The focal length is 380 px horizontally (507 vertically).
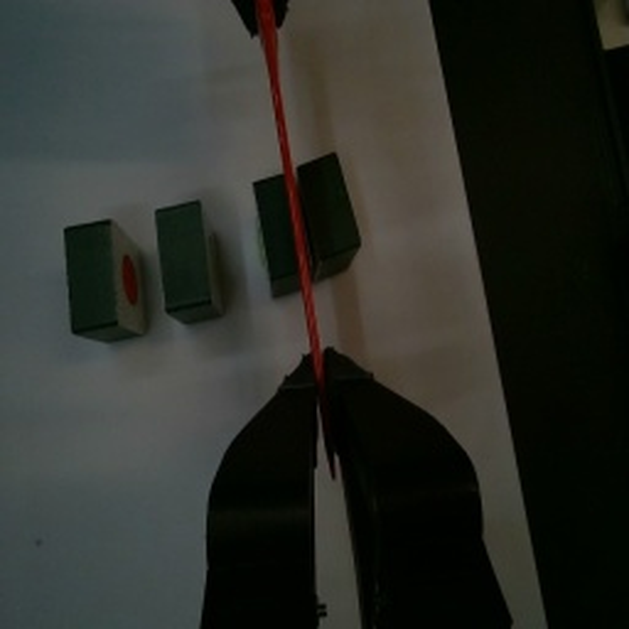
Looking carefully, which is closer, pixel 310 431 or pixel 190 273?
pixel 310 431

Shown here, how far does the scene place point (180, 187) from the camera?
197mm

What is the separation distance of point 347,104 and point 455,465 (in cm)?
17.1

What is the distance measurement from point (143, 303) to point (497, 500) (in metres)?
0.19

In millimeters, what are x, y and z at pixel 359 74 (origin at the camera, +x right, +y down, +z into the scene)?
(25, -101, 207)

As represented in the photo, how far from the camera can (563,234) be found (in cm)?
20.4

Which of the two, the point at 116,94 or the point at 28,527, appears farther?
the point at 116,94

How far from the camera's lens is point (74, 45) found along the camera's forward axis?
20.0 cm

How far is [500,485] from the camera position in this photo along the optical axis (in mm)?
192

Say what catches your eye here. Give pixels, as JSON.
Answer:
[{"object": "largest block", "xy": [308, 227]}, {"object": "knife", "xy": [286, 173]}]

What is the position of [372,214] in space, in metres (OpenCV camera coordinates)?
(0.030, -0.042, 0.201)

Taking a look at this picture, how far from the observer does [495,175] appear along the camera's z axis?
0.20 metres

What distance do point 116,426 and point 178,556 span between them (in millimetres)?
56

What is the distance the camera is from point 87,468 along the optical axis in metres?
0.18

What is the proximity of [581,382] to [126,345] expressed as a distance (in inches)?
9.25

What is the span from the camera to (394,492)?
72mm

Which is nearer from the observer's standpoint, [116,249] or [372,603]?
[372,603]

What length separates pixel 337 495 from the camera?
18.7 cm
